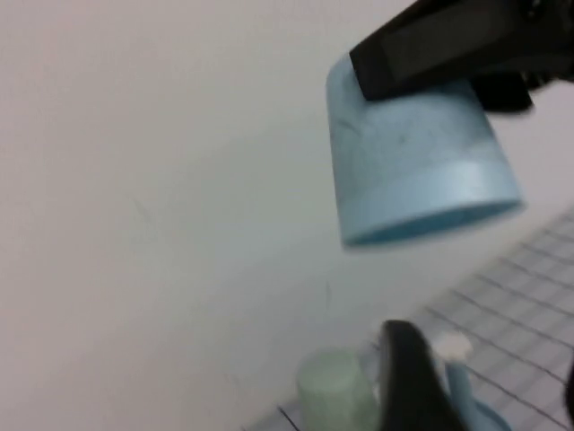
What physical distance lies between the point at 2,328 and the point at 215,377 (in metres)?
0.229

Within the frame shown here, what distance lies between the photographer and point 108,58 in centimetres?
43.1

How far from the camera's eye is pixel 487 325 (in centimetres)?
68.3

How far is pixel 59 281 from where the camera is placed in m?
0.472

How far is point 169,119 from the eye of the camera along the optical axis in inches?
18.24

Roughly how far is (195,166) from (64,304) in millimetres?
167

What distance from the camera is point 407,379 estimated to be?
0.289 ft

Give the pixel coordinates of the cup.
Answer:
(414, 161)

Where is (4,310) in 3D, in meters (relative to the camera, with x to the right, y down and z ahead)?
(-0.238, 0.075, 0.462)

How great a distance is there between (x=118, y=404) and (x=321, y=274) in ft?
0.829

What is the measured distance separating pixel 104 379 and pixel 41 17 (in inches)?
13.19

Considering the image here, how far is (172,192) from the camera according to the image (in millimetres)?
487

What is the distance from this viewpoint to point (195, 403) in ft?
1.980

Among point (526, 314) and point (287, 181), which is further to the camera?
point (526, 314)

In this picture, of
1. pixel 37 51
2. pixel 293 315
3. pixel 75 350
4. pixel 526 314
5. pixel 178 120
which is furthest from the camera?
pixel 526 314

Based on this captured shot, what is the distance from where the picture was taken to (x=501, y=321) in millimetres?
685

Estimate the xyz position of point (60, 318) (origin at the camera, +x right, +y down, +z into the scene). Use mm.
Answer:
(-202, 87, 487)

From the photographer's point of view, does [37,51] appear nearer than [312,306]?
Yes
